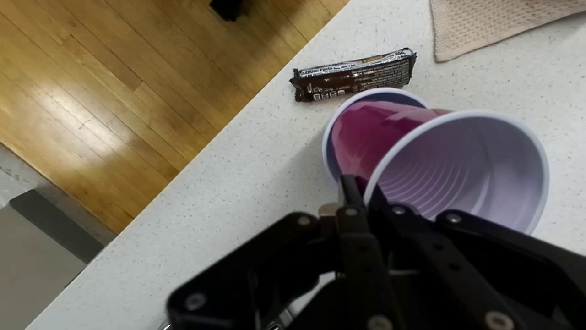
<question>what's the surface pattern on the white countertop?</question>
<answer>It's covered in small, fine speckles.</answer>
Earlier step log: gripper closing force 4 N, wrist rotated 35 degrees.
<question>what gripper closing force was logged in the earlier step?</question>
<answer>The logged gripper closing force was 4 N.</answer>
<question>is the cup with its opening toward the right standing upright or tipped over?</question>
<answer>It's tipped over on its side.</answer>
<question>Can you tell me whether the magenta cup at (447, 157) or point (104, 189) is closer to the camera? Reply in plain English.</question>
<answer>That's the magenta cup at (447, 157).</answer>
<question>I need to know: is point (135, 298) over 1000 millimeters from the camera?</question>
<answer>no</answer>
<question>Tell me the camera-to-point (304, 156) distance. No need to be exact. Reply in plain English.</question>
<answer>391 millimeters, roughly.</answer>
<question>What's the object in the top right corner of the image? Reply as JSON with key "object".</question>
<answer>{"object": "beige textured cloth"}</answer>
